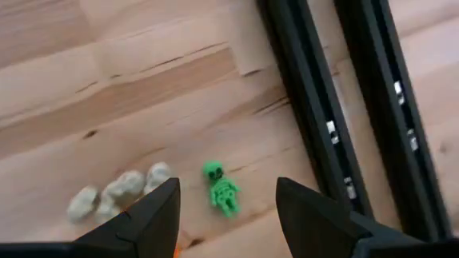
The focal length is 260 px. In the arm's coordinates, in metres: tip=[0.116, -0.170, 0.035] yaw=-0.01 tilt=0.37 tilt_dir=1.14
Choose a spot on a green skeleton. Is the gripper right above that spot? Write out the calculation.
Green skeleton: pixel (221, 189)
Where the gripper would land: (214, 172)
Gap right in the picture ≈ 0.003 m
Gap up in the picture ≈ -0.010 m
Picture right, in the arm's axes = (cos(yaw), sin(yaw)) = (cos(-0.01), sin(-0.01)) = (1.000, -0.010)
Picture up, in the arm's axes = (-sin(yaw), cos(yaw)) = (0.010, 1.000)
Move = gap right × picture right + gap up × picture up = 0.003 × (1.000, -0.010) + (-0.010) × (0.010, 1.000) = (0.003, -0.010) m
Target = tip + move = (0.116, -0.170) + (0.003, -0.010) = (0.119, -0.180) m
Length of the move = √(0.003² + (-0.010)²) = 0.010 m
Lined up (within 0.02 m)? 0.010 < 0.02, so yes
